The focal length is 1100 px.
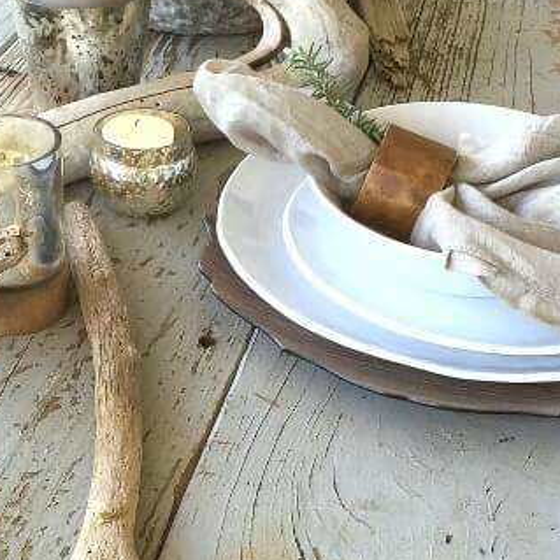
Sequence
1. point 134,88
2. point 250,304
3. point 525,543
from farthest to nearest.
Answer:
point 134,88 > point 250,304 > point 525,543

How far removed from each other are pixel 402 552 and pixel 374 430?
9 centimetres

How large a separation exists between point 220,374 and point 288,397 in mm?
48

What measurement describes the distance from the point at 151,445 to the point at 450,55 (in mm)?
613

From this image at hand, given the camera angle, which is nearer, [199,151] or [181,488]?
[181,488]

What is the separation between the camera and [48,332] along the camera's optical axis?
723 millimetres

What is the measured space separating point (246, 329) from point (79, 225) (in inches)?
5.7

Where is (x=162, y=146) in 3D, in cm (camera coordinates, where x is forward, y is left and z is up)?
(81, 9, 10)

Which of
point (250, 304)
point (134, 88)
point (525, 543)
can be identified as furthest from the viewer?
point (134, 88)

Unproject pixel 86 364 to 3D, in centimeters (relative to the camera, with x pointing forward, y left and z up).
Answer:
(70, 12, -5)

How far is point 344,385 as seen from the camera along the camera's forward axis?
2.26 feet

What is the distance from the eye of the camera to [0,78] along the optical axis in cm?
102

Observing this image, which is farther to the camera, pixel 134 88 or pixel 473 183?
pixel 134 88

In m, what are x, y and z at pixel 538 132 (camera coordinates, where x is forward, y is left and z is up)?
(0.71, -0.16, 0.09)

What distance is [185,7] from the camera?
1.08 metres

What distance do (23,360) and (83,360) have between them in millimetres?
39

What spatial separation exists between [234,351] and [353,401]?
0.29 ft

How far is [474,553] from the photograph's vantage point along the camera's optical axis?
582mm

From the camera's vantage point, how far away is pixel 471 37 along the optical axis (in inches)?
45.0

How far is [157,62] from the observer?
1059 mm

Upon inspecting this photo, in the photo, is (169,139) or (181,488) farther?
(169,139)

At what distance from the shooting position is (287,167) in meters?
0.83

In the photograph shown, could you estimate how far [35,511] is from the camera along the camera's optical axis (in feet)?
1.95
